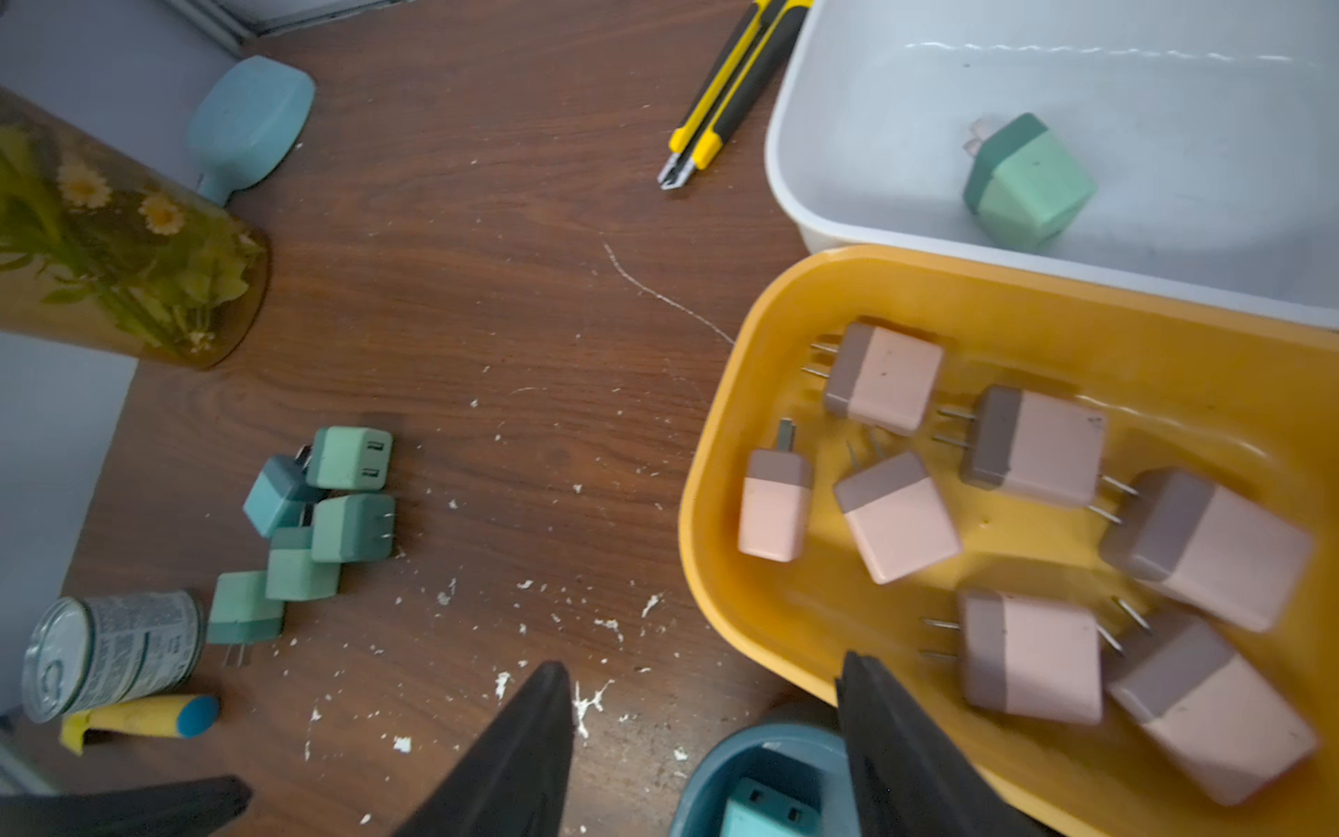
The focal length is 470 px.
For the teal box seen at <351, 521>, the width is 2.2 in.
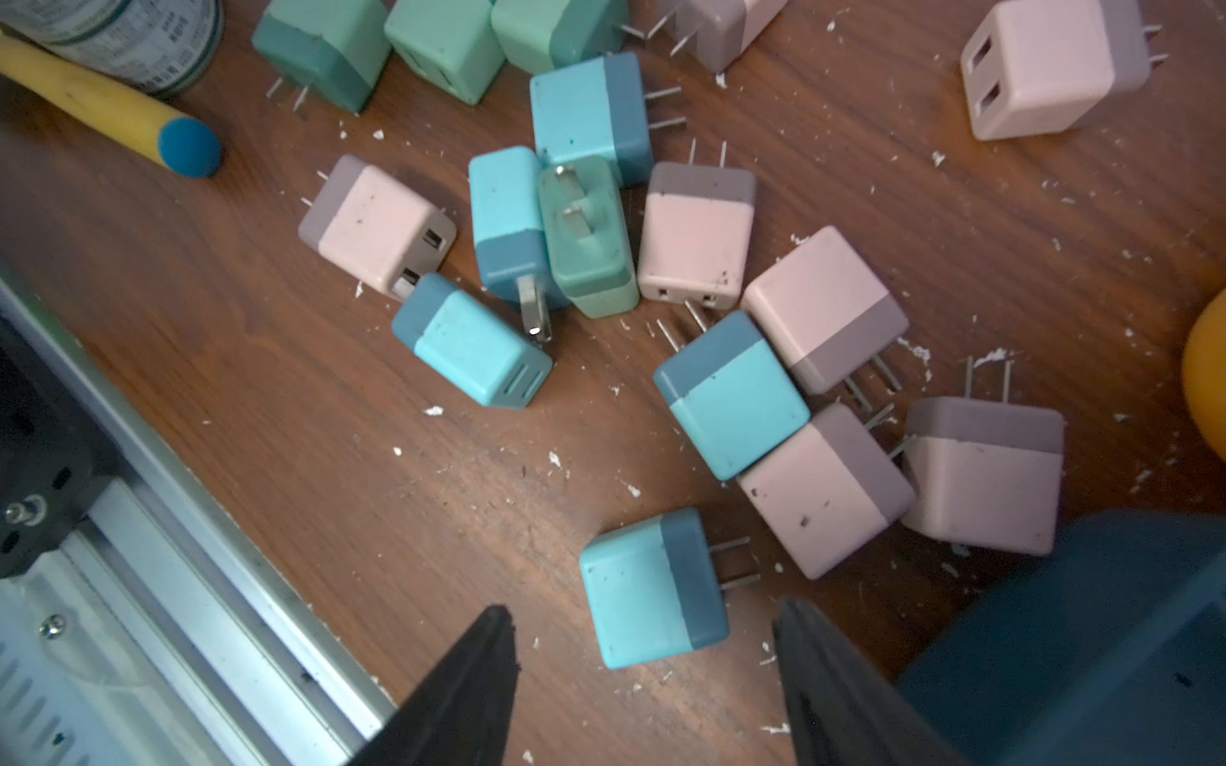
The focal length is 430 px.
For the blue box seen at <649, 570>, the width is 1.9 in.
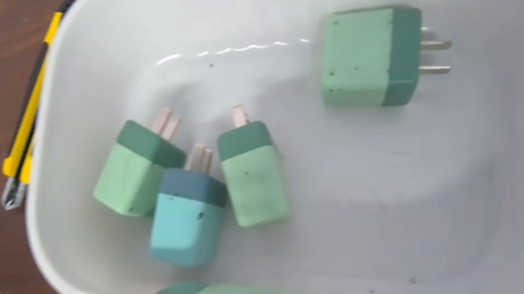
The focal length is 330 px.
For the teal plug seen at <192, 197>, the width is 1.5 in.
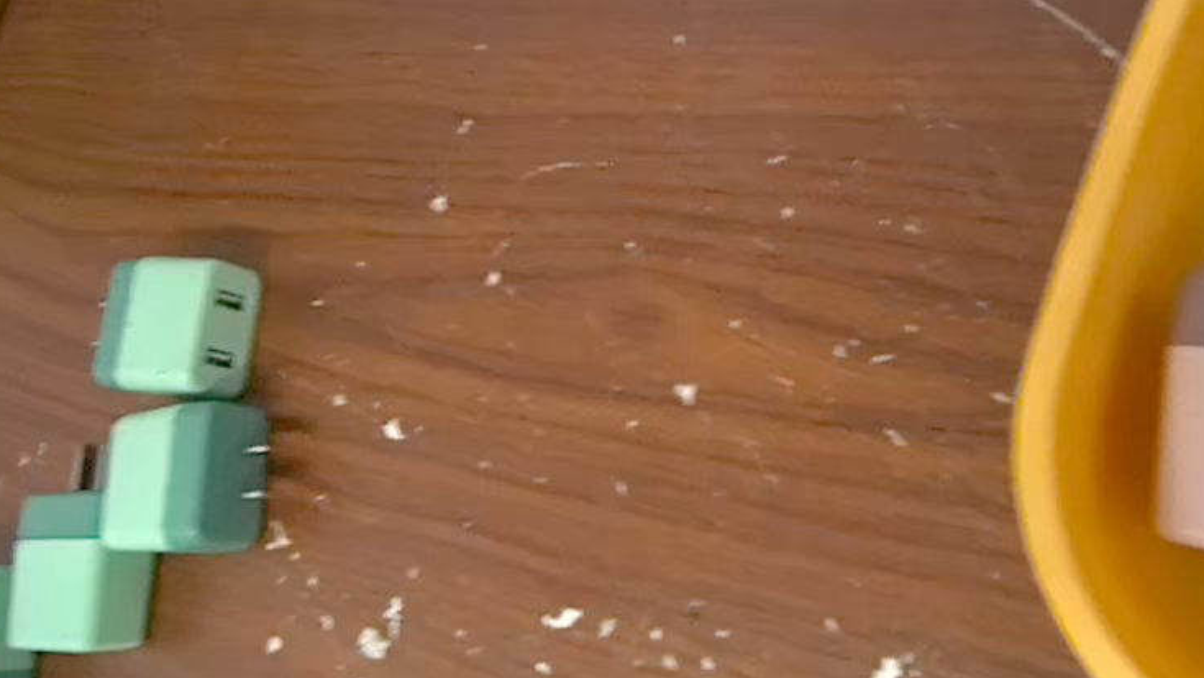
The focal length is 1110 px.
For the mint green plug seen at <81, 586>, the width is 1.9 in.
